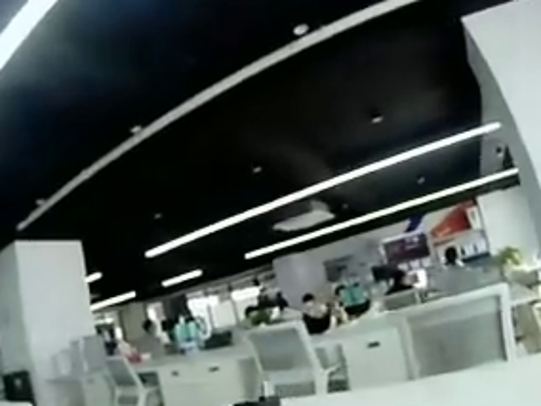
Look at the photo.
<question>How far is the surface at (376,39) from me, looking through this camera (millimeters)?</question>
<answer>Estimated at 2768 millimeters.</answer>
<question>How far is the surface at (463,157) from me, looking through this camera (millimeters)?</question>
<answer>Estimated at 4614 millimeters.</answer>
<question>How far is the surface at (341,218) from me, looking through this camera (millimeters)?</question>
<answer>Estimated at 4883 millimeters.</answer>
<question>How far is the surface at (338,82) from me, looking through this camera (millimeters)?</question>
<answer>Estimated at 3178 millimeters.</answer>
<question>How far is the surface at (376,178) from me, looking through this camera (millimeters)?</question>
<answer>Estimated at 4775 millimeters.</answer>
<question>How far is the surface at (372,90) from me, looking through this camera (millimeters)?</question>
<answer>Estimated at 3329 millimeters.</answer>
